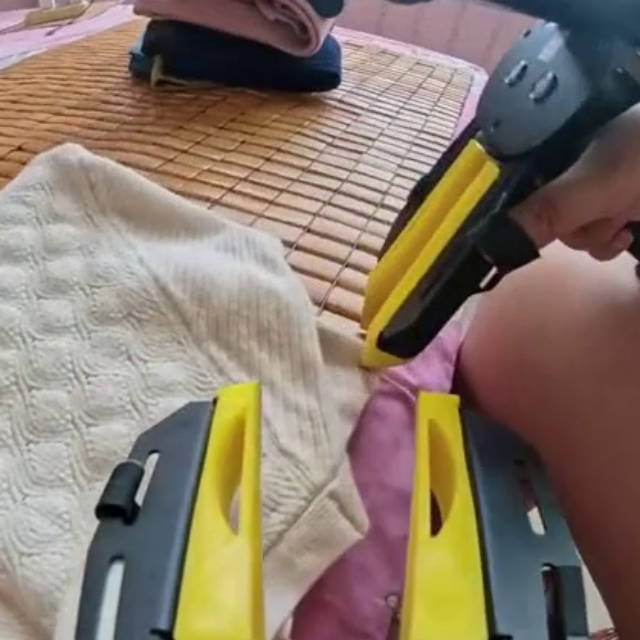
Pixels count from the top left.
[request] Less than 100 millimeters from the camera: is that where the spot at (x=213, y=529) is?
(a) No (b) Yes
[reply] (b)
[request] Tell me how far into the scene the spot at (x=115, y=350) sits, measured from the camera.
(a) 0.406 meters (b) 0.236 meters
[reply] (b)
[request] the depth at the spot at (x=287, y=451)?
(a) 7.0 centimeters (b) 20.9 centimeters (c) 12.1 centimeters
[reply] (b)
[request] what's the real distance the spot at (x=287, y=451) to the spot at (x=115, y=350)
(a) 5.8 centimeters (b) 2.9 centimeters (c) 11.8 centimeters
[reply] (c)
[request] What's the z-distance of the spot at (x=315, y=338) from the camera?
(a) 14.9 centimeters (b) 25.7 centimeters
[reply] (b)
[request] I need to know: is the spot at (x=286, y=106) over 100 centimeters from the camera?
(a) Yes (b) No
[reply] (b)
